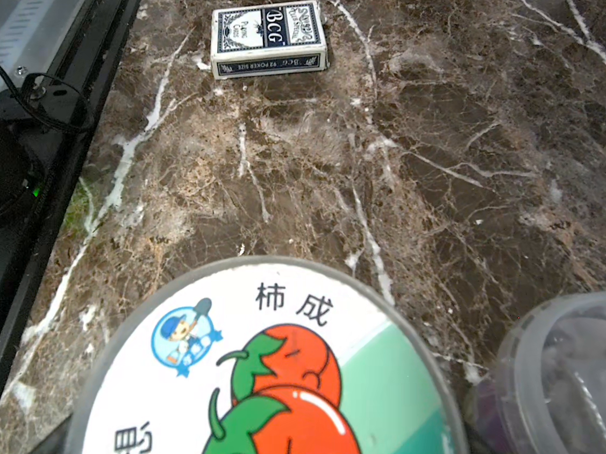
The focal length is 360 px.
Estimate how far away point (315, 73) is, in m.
0.29
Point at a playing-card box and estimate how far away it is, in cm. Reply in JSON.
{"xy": [268, 38], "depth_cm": 28.2}
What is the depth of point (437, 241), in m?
0.20
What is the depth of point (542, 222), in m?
0.20
